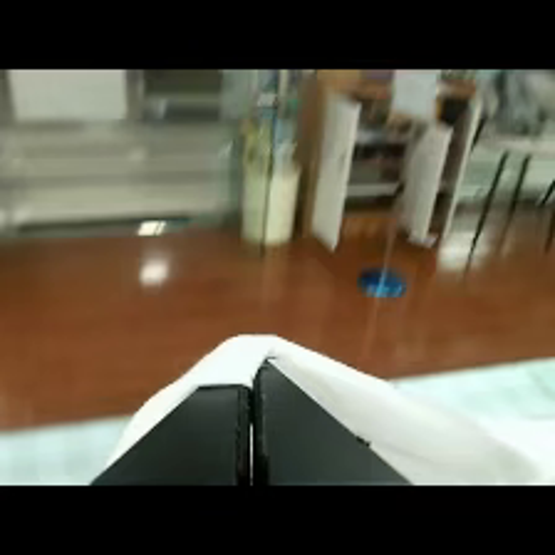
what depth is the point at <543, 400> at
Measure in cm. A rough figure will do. 111 centimetres
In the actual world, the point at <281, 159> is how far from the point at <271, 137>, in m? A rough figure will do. 0.07 metres
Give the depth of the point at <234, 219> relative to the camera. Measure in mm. 1804 millimetres
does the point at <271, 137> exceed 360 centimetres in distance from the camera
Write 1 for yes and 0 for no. 0
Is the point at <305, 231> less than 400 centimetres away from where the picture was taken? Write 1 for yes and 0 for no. 1
